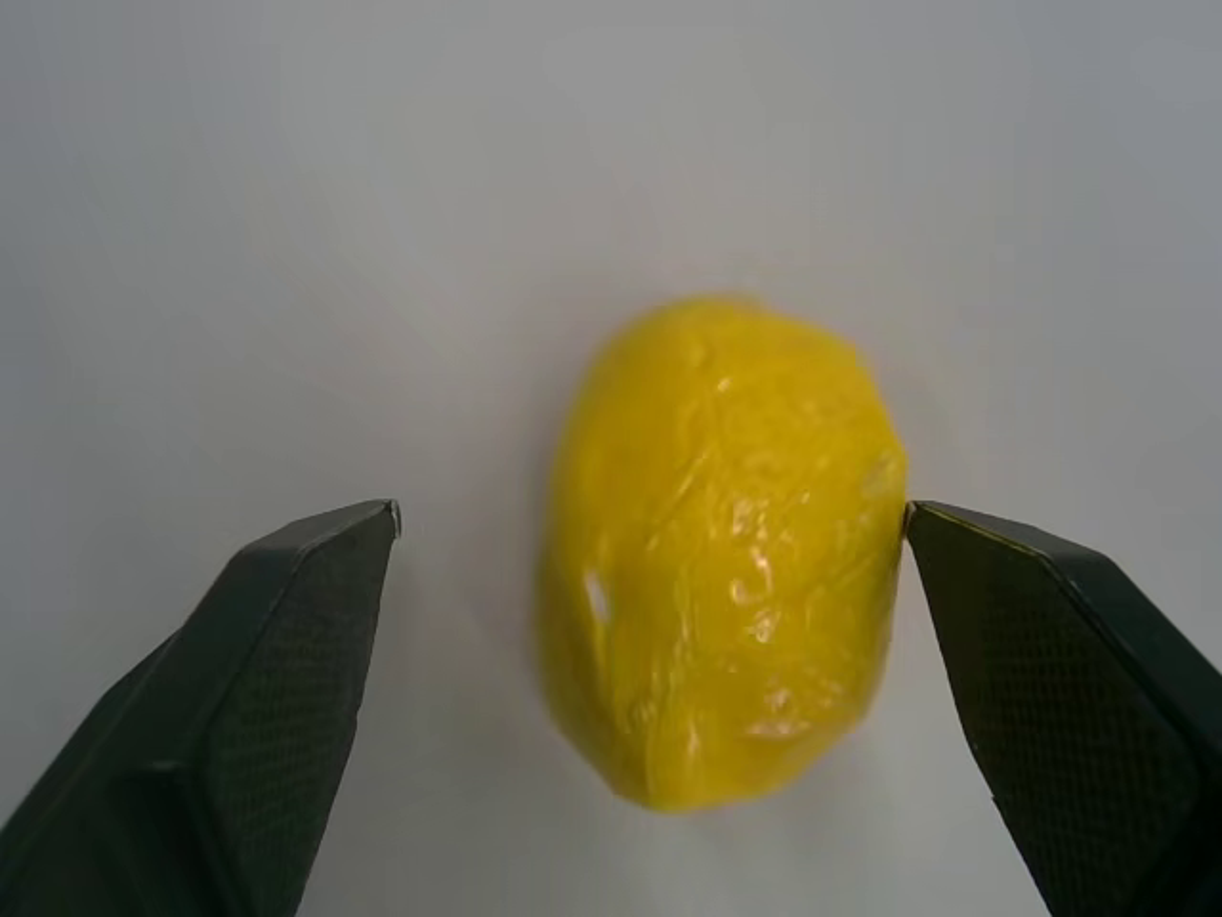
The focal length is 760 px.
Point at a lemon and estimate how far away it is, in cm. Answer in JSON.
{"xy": [718, 568], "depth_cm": 8.2}
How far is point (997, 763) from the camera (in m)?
0.078
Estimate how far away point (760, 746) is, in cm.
8.3
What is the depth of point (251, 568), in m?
0.071
